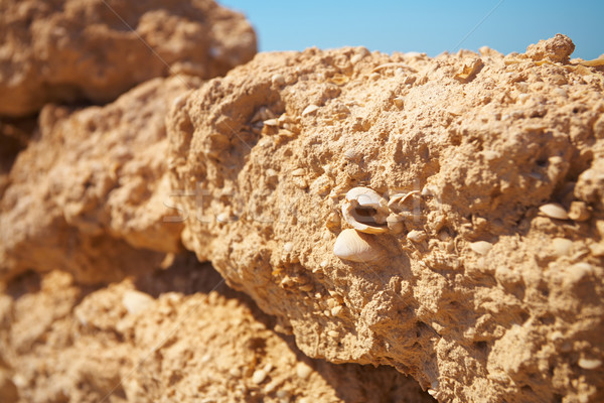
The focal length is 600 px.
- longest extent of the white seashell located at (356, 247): 1.2 inches.
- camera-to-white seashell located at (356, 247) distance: 14.4 inches.
